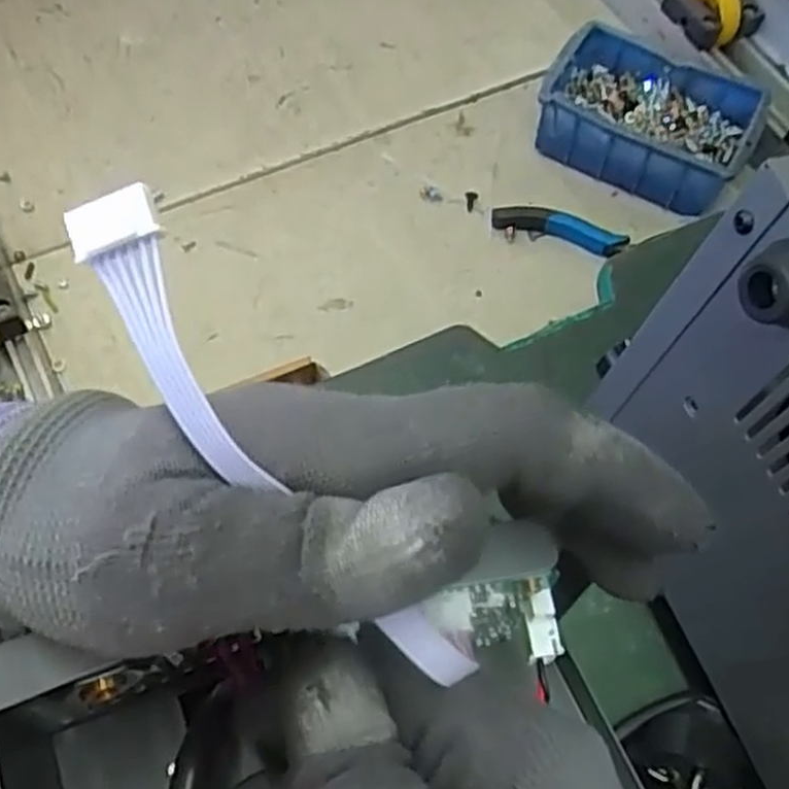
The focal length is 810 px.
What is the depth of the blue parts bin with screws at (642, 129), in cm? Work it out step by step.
Edges: (544, 76), (745, 164)
Real size ≈ 15.7 cm
Apparent size = √((745 - 544)² + (164 - 76)²) = 219 px
Distance = focal length · real size / apparent size = 810 · 15.7 / 219 = 58.1 cm
